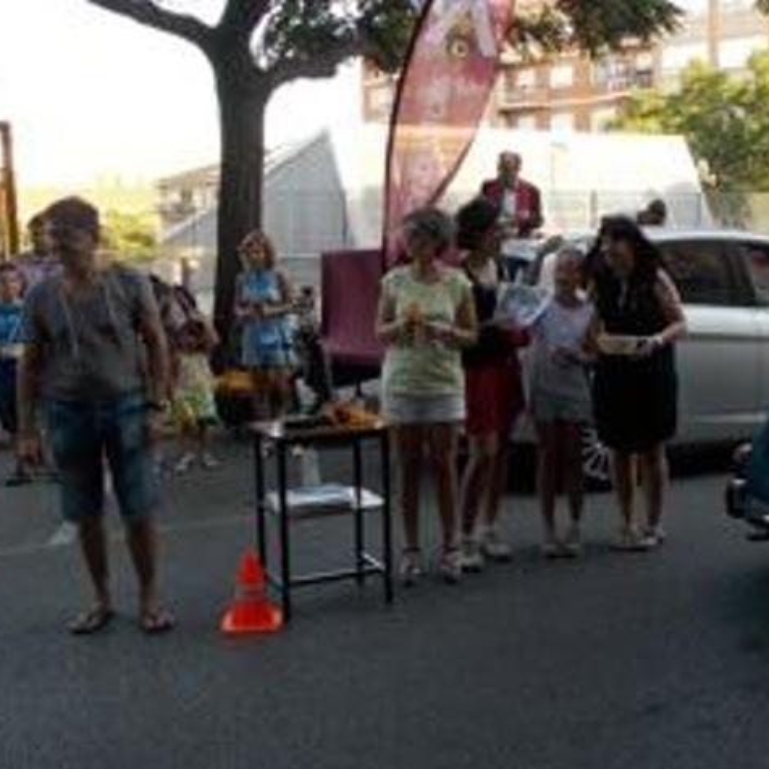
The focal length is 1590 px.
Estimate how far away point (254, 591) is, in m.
6.72
